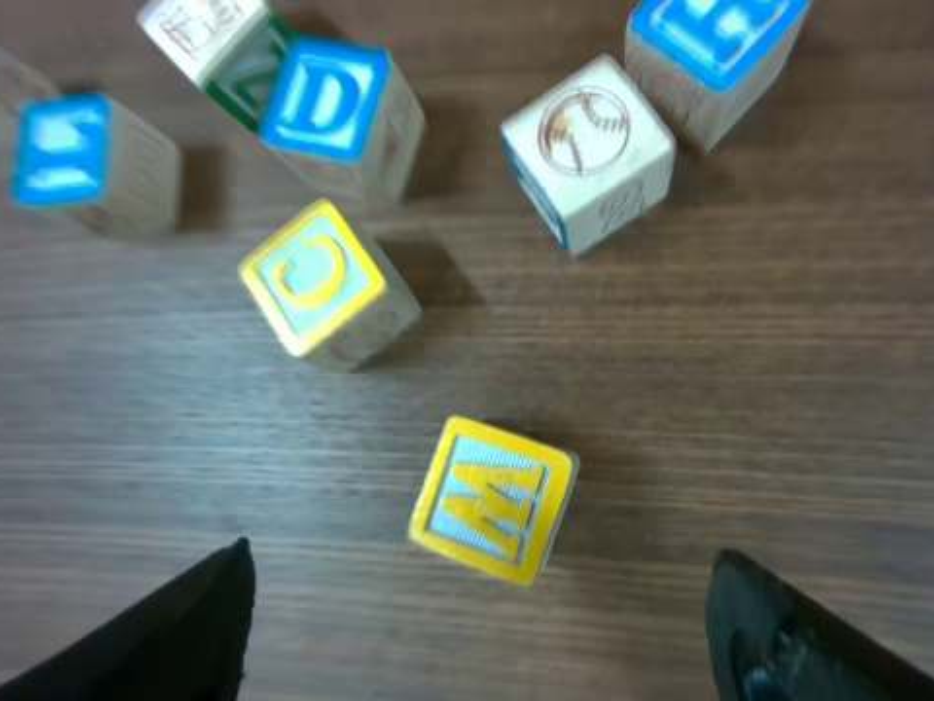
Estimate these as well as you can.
Does a push to the right in the image carry the blue-faced cube at (345, 119) away from or toward the baseball block at (588, 139)? -> Toward.
Which way would a fan aimed from the baseball block at (588, 139) at the blue-faced cube at (345, 119) push the air, right or left as seen by the camera? -> Left.
